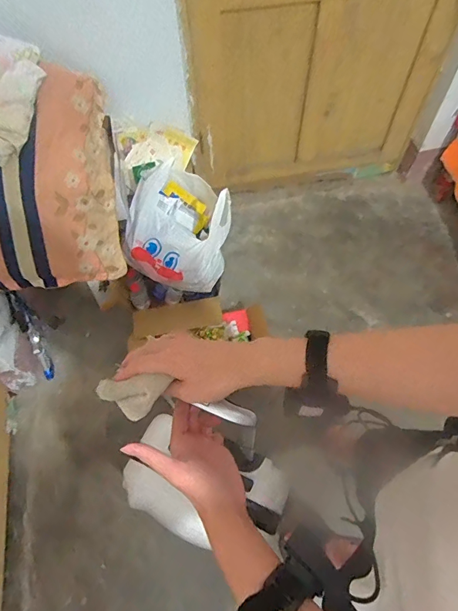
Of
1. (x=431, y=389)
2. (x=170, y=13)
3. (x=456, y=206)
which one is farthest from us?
(x=456, y=206)

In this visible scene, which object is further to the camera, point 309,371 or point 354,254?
point 354,254

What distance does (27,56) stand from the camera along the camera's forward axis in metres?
1.061

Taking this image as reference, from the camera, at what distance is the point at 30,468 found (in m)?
1.380

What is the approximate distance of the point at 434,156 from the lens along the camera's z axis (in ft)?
6.032

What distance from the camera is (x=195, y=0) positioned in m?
1.262

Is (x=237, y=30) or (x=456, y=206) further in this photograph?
(x=456, y=206)

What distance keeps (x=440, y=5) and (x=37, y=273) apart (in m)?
1.595

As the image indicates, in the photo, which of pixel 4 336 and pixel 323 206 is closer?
pixel 4 336

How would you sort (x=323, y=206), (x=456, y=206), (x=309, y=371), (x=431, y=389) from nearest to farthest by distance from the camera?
(x=431, y=389) → (x=309, y=371) → (x=456, y=206) → (x=323, y=206)

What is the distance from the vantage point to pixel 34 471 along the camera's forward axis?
1378mm

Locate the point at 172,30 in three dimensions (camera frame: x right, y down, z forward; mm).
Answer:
(-181, -876, 1309)

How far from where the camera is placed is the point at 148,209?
1.332 m

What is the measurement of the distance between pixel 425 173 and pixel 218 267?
3.795ft

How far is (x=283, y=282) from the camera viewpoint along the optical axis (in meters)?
1.755

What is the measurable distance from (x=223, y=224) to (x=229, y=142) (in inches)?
23.65

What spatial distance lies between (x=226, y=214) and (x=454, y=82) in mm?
1159

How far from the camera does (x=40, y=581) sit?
1279 mm

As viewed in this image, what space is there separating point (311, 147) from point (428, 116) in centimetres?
50.7

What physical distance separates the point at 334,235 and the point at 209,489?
1608 mm

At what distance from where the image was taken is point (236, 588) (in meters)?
0.382

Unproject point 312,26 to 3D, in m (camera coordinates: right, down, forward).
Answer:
(0.287, -0.964, 1.415)

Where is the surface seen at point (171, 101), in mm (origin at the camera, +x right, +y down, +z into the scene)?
(-210, -747, 1501)
